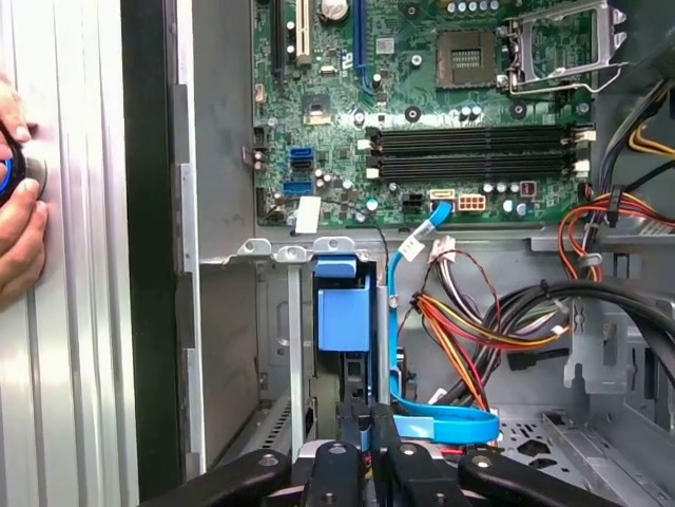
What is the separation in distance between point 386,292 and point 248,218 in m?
0.160

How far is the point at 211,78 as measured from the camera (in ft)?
0.821

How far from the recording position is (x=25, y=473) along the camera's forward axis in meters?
0.372

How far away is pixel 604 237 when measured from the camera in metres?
0.270

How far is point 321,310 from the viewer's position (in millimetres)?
175

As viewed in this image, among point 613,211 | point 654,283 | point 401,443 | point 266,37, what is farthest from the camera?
point 266,37

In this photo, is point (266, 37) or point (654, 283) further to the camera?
point (266, 37)

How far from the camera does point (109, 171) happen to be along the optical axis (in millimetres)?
351

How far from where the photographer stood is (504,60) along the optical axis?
0.297 meters

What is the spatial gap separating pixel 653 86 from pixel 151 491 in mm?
381

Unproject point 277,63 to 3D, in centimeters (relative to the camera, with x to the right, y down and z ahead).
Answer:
(-4.4, -14.3, 30.5)

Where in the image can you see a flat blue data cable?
(393,325)

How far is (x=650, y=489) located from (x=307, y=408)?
20.1 centimetres

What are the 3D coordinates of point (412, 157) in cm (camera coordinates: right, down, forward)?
(5.5, -7.3, 30.2)

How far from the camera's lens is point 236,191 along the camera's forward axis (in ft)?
0.950

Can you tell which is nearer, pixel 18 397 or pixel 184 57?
pixel 184 57

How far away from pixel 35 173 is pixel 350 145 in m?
0.271

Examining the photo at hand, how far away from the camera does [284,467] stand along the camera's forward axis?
0.334 ft
